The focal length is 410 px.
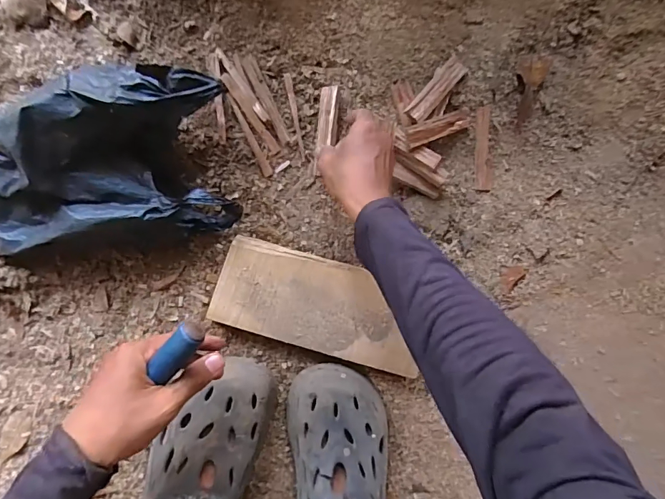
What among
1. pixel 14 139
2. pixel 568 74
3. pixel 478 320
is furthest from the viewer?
pixel 568 74

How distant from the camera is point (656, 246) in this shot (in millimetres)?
609

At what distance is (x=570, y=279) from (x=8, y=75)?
768mm

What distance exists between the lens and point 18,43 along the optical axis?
0.48 m

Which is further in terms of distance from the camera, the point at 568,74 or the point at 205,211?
the point at 568,74

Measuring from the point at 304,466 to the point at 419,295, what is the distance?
0.27 m

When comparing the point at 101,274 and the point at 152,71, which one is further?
the point at 101,274

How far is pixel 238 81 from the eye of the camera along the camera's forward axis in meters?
0.52

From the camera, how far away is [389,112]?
556 mm

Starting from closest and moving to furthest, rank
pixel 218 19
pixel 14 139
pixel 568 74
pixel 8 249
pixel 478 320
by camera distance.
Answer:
pixel 478 320 → pixel 14 139 → pixel 8 249 → pixel 218 19 → pixel 568 74

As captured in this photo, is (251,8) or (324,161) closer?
(324,161)

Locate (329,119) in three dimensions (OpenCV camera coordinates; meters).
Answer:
(-0.003, -0.163, 0.517)

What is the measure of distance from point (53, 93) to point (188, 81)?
126 mm

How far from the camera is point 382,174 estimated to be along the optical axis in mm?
433

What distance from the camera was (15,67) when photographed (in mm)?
483

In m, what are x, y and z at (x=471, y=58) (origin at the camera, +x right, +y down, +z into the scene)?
(0.194, -0.266, 0.576)

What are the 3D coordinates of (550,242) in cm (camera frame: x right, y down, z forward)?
(31.2, -1.0, 59.3)

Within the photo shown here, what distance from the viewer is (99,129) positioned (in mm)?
421

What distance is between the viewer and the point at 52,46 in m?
0.48

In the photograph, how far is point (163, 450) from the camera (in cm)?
46.0

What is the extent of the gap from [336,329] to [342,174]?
18.9 centimetres

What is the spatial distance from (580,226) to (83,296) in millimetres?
677

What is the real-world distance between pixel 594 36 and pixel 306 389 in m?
0.66
